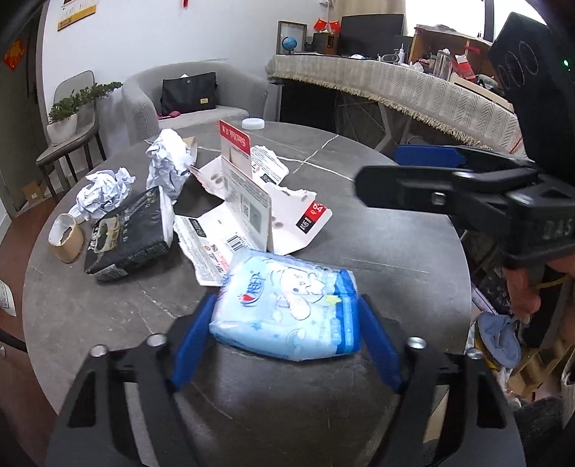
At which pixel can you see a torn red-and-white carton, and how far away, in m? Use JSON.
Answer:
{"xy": [258, 200], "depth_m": 0.125}

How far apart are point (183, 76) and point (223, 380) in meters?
1.43

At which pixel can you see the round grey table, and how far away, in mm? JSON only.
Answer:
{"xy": [379, 244], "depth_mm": 169}

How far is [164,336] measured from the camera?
72 millimetres

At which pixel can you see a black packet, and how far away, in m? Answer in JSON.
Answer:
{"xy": [131, 233], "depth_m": 0.120}

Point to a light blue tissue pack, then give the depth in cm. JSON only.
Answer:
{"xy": [288, 309], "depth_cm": 9.9}

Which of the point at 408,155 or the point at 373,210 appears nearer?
the point at 408,155

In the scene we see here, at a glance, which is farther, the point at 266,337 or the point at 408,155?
the point at 408,155

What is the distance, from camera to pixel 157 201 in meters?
0.14

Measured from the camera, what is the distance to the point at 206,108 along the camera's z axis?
1066mm

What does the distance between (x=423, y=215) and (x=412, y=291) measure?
10.6 centimetres

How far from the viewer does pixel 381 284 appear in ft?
0.46

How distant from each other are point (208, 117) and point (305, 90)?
797mm

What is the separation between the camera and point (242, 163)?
198mm

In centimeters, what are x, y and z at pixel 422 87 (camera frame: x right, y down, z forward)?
(46.7, -51.1, 55.0)

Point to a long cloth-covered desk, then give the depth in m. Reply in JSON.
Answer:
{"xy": [415, 90], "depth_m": 0.578}

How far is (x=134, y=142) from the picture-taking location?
2.725 ft

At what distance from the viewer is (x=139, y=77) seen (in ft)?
2.67

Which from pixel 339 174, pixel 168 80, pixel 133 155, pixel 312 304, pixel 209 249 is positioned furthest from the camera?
pixel 168 80

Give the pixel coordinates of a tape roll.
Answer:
(67, 234)

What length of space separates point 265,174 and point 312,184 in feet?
0.16

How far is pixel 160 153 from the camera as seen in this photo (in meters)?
0.14

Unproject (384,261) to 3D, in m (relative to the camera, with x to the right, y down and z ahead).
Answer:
(0.072, 0.020, 0.156)
